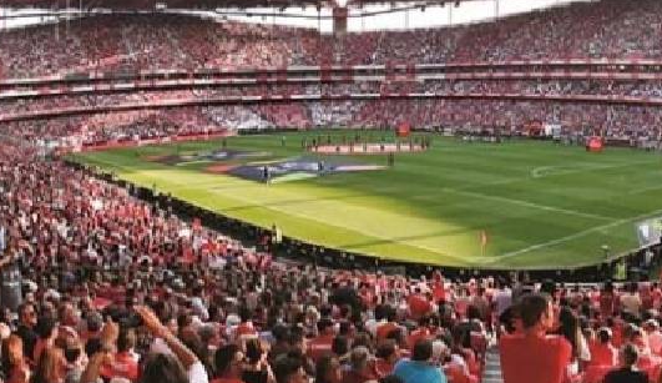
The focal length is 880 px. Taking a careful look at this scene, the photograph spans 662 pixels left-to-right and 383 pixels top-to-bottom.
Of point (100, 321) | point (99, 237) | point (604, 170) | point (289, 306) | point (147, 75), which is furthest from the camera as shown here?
point (147, 75)

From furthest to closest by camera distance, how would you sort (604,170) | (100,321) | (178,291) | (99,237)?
(604,170), (99,237), (178,291), (100,321)

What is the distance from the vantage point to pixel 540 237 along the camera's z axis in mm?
29006

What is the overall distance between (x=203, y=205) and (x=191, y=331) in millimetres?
28034

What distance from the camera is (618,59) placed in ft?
230

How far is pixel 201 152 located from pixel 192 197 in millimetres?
19436

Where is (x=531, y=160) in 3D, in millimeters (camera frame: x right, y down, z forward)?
(11504, -1765, 49347)

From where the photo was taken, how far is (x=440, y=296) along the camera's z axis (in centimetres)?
1740

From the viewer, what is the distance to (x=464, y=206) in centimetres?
3517

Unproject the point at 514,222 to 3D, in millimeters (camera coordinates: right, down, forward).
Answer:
(6684, 1152, 31553)

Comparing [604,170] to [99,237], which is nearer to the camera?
[99,237]

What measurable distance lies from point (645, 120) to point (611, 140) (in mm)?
6331

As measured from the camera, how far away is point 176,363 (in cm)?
411

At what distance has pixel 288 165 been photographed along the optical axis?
49.2m

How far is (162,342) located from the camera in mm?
5973

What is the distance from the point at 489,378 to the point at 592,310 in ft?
12.8

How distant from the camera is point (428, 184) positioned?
41123 mm

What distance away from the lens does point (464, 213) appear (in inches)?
1319

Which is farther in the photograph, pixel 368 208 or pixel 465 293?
pixel 368 208

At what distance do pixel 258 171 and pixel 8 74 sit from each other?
125ft

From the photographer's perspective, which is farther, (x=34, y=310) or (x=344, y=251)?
(x=344, y=251)

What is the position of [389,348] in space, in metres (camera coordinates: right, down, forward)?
(0.61, 1.60, 9.07)

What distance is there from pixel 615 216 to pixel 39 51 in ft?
204
